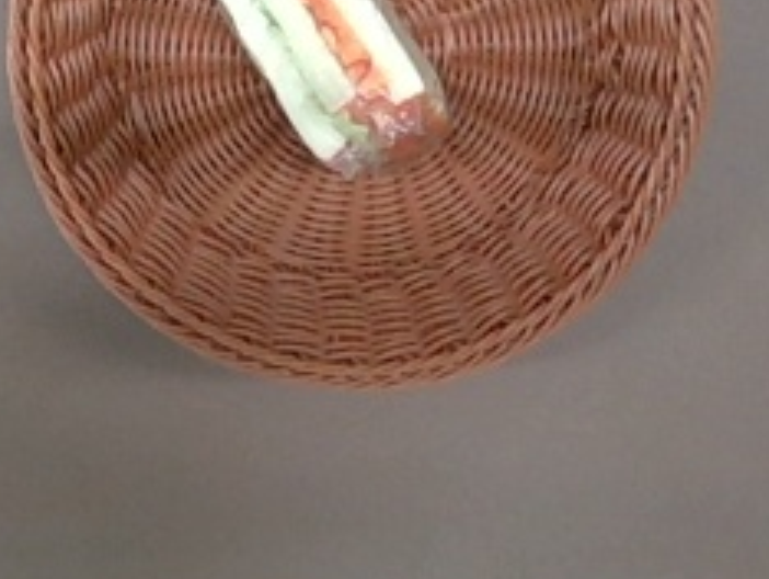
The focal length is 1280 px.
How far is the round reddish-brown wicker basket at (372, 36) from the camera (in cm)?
52.7
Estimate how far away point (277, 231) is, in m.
0.592
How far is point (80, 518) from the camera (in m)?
0.644
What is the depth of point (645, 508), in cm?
65.1
